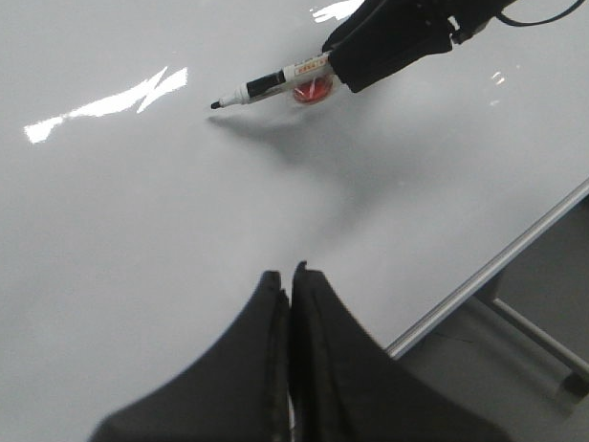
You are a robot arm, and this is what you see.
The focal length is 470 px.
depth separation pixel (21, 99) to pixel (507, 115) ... 20.9 centimetres
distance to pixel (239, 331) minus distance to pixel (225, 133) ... -25.7 centimetres
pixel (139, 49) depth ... 31.3 centimetres
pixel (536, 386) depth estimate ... 122.6 centimetres
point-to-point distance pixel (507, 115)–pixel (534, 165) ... 7.4 centimetres
